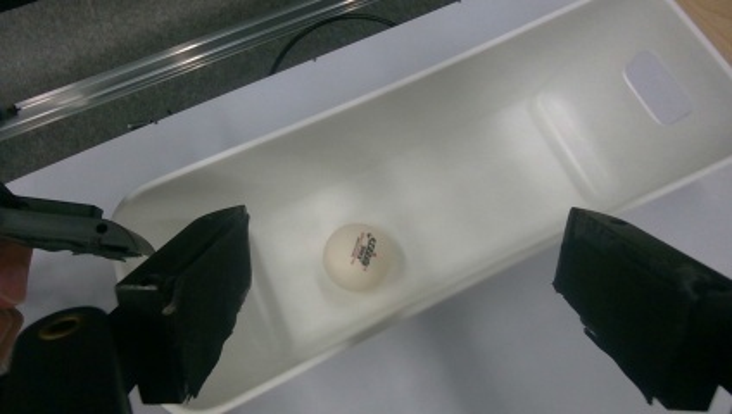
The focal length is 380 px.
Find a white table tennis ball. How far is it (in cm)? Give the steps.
Location: (359, 247)
Edge pixels: (334, 232), (381, 279)
Span in the image = sqrt((381 - 334)**2 + (279 - 232)**2) = 66 px
Real span ~ 3.8 cm
Depth = focal length * real span / span in the image = 380 * 3.8 / 66 = 21.9 cm
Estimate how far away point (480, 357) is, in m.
0.230
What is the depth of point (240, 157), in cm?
17.0
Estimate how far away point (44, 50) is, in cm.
111.0
